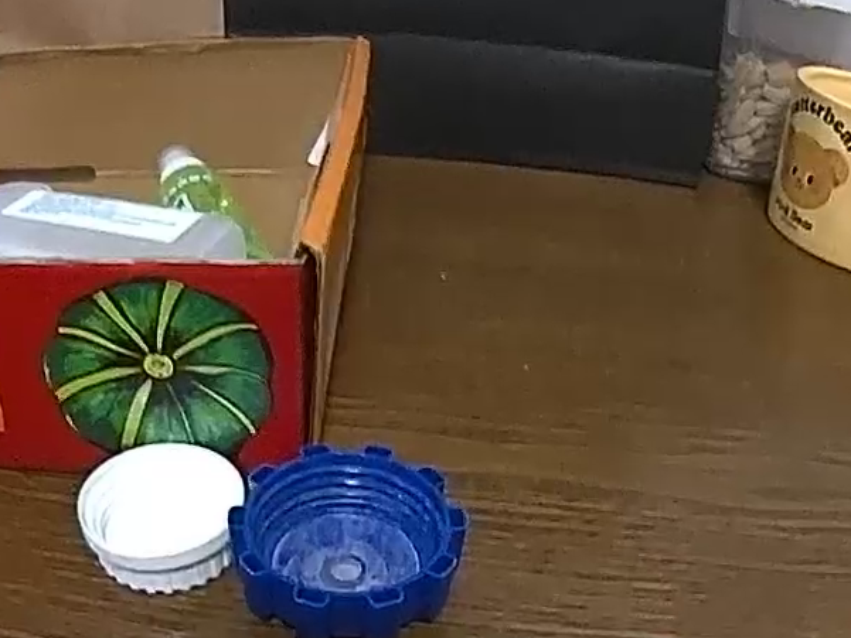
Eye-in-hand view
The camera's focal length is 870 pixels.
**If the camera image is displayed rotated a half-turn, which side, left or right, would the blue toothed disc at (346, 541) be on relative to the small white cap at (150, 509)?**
Left.

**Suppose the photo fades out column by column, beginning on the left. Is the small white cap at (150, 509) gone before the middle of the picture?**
Yes.

